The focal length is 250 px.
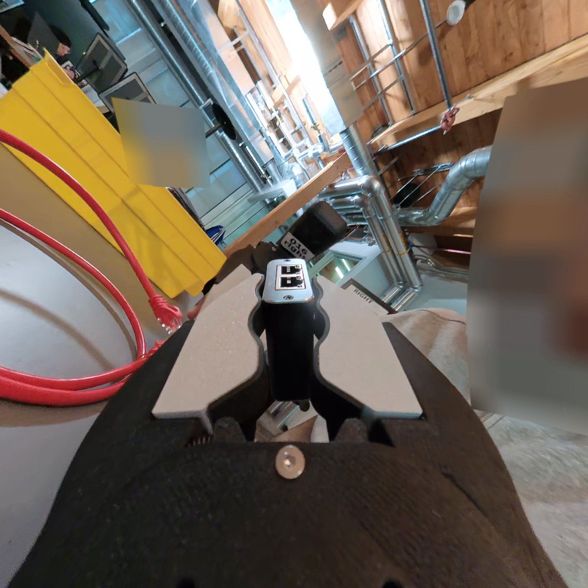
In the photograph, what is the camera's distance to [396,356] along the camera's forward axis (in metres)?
0.078

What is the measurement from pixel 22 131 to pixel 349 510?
1.422 feet

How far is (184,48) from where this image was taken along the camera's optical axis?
14.065 ft

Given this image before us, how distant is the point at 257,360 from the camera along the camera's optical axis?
0.253 feet

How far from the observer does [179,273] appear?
1.173ft

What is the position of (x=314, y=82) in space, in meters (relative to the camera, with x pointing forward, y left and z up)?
(2.389, -0.197, 2.048)

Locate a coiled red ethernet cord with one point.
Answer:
[109,282]

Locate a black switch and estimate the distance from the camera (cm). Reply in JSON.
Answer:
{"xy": [288, 346], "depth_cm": 11.7}

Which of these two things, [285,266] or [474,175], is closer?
[285,266]

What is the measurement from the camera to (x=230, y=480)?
0.156ft

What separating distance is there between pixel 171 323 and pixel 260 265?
0.106m

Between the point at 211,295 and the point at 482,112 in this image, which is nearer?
the point at 211,295

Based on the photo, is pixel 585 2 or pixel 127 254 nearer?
pixel 127 254

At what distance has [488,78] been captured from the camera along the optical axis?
2.063 m

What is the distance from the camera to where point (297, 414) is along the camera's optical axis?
281.0cm

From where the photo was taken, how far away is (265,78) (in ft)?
13.914

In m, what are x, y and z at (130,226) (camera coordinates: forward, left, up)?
(0.322, 0.214, 0.088)

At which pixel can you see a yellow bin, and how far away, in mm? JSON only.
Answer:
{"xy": [95, 178], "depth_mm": 296}

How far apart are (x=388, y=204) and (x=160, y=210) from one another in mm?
2760

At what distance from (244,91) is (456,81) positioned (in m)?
3.220
